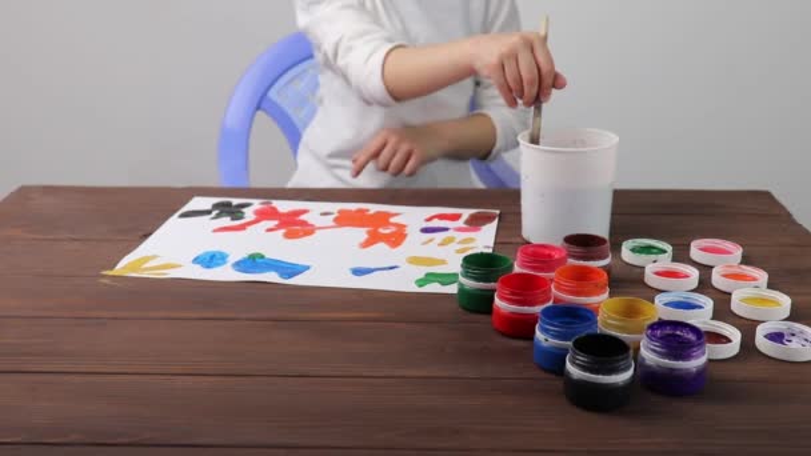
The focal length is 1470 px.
the purple paint jar at x=672, y=359 depth estimate (m): 0.940
the black paint jar at x=599, y=372 depth estimate (m): 0.919
the spot at x=540, y=371 depth estimate (m): 0.975
the spot at x=364, y=224 depth estimate (m): 1.276
the yellow paint jar at x=626, y=319 depth estimate (m): 0.993
